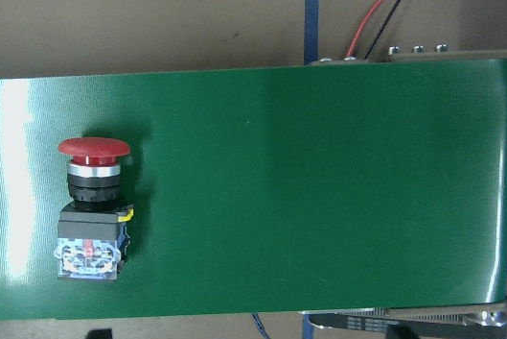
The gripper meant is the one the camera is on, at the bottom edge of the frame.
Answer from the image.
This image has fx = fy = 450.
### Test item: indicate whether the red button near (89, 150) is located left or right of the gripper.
left

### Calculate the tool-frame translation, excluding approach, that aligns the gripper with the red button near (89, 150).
Left: 8.1 centimetres and up: 6.2 centimetres

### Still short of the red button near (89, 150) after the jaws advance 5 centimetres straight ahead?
Yes

